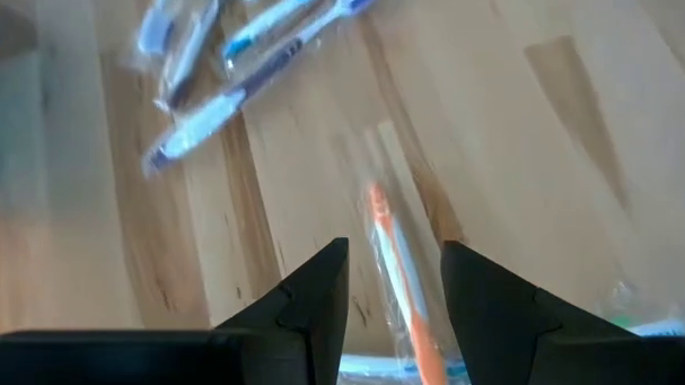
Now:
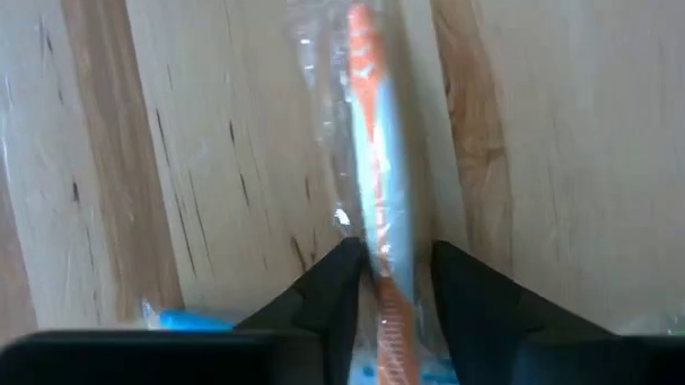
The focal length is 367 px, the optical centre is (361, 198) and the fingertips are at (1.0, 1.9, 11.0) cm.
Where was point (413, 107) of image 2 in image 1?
[410, 223]
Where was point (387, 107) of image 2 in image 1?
[396, 226]
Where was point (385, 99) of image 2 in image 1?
[394, 223]
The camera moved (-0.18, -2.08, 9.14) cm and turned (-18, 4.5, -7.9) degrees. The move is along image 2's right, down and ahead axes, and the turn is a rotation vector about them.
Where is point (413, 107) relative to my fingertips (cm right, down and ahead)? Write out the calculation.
In image 1: (410, 223)
Lens distortion: small
With the camera's turn undone = (410, 223) rotated by (18, -4.5, 7.9) degrees = (386, 111)
Shift in x = 386 − 413 = -27 px
Pixels from centre = 386 − 361 = 25 px
Depth = (focal length × move right − pixels from centre × move ahead) / shift = (367 × (-0.18) − 25 × 9.14) / (-27) = (-66.06 − 228.5) / (-27) = -294.56 / (-27) = 10.9 cm
Right of the camera = (x − centre x) × depth / focal length = (413 − 361) × 10.9 / 367 = 1.5 cm
Down from the camera = (y − centre y) × depth / focal length = (107 − 198) × 10.9 / 367 = -2.7 cm
Offset = (right, down, depth) − fingertips = (1.5, -2.7, 10.9) − (1.0, 1.9, 11.0) = (0.5, -4.6, -0.1) cm
If I closed now, would that point be between the fingertips? no
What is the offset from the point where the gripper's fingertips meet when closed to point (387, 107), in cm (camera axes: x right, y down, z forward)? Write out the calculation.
In image 1: (396, 226)
Lens distortion: small
With the camera's turn undone = (396, 226) rotated by (18, -4.5, 7.9) degrees = (371, 112)
Shift in x = 371 − 387 = -16 px
Pixels from centre = 371 − 361 = 10 px
Depth = (focal length × move right − pixels from centre × move ahead) / shift = (367 × (-0.18) − 10 × 9.14) / (-16) = (-66.06 − 91.4) / (-16) = -157.46 / (-16) = 9.8 cm
Right of the camera = (x − centre x) × depth / focal length = (387 − 361) × 9.8 / 367 = 0.7 cm
Down from the camera = (y − centre y) × depth / focal length = (107 − 198) × 9.8 / 367 = -2.4 cm
Offset = (right, down, depth) − fingertips = (0.7, -2.4, 9.8) − (1.0, 1.9, 11.0) = (-0.3, -4.3, -1.2) cm
If I closed now, would that point be between the fingertips? no
